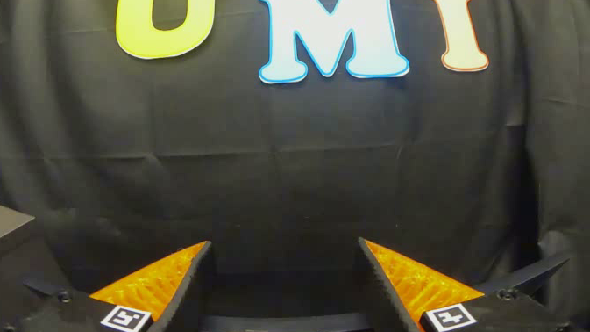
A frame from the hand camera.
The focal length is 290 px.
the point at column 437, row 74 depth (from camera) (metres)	0.618
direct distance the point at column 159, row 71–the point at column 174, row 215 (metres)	0.420
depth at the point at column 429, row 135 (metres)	0.654
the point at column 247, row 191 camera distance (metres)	0.687
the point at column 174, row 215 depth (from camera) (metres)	0.691
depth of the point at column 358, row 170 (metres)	0.672
